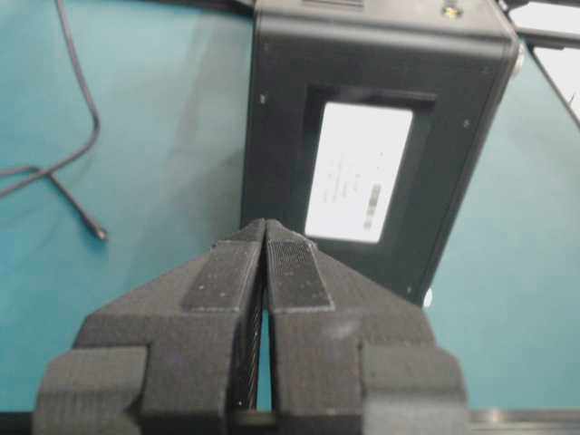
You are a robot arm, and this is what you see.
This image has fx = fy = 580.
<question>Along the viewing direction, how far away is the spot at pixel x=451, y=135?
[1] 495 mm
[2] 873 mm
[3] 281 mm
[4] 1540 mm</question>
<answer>3</answer>
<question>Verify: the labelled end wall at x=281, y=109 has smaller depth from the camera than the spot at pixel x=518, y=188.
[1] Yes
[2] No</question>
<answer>1</answer>
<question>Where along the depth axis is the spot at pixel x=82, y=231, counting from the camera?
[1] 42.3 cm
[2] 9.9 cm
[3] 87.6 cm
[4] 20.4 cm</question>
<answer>1</answer>
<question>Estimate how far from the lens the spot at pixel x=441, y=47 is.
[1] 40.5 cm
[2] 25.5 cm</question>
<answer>2</answer>
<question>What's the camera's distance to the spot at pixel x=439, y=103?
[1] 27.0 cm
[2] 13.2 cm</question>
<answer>1</answer>
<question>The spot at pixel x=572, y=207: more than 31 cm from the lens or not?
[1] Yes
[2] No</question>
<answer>1</answer>
